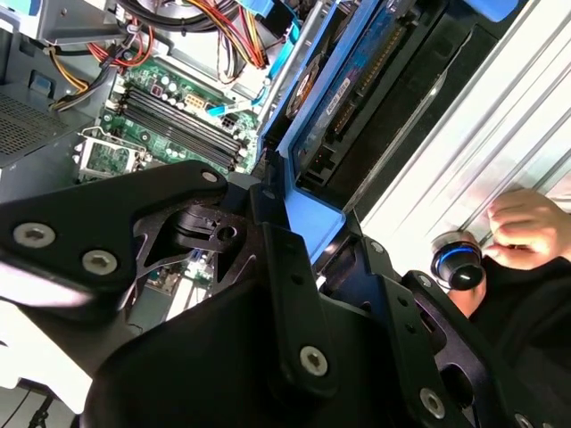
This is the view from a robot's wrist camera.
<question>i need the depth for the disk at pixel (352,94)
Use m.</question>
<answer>0.126</answer>
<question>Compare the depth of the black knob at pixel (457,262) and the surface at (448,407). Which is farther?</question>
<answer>black knob at pixel (457,262)</answer>
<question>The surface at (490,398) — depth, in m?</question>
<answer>0.084</answer>
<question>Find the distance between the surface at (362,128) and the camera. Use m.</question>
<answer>0.130</answer>
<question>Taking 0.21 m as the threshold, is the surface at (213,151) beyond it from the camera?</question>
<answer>yep</answer>
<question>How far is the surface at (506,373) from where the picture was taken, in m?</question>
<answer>0.090</answer>
